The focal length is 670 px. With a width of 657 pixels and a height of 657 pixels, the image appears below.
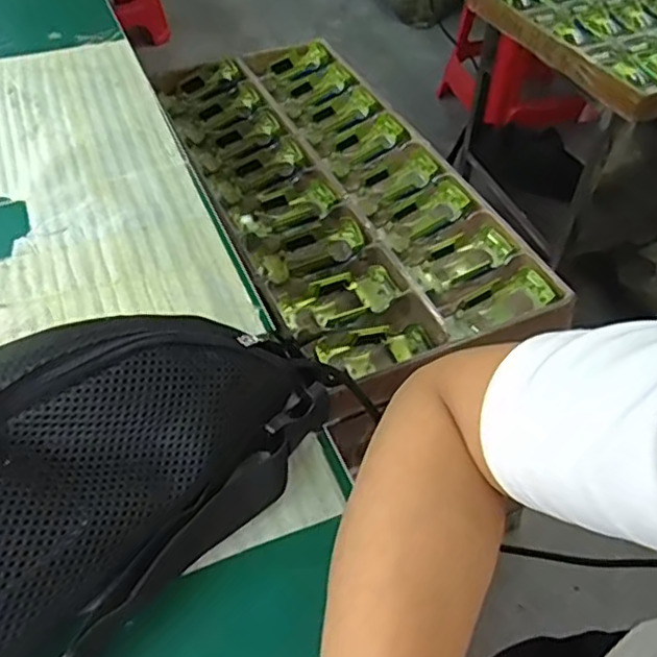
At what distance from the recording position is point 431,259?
783 mm

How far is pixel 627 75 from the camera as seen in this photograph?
1031 millimetres

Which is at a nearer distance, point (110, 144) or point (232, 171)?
point (110, 144)

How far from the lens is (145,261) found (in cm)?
45.4

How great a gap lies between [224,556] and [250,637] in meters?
0.039

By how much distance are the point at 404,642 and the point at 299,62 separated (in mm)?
956

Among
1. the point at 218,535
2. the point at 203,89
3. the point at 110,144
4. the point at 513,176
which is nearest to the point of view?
the point at 218,535

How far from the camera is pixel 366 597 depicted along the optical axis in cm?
26.7

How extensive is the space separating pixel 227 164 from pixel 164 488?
64.4 centimetres

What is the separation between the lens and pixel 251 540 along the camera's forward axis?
0.333 meters

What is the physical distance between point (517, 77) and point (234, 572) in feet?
4.693

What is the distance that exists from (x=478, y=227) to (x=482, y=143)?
744mm

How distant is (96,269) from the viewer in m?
0.446

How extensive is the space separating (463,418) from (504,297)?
1.494ft

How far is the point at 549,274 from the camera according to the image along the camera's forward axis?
0.728 metres

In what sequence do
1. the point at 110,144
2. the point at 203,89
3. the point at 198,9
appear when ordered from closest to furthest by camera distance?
the point at 110,144 < the point at 203,89 < the point at 198,9

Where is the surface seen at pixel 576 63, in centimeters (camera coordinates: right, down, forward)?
(39.2, -42.0, 104.1)

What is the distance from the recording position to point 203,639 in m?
0.302

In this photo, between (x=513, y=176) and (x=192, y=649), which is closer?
(x=192, y=649)

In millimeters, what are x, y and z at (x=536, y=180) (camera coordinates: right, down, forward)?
(449, -319, 1427)

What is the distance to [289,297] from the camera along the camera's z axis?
735 millimetres

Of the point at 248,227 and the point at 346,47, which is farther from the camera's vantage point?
the point at 346,47

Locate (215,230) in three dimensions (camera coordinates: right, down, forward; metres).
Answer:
(-0.081, -0.070, 0.479)
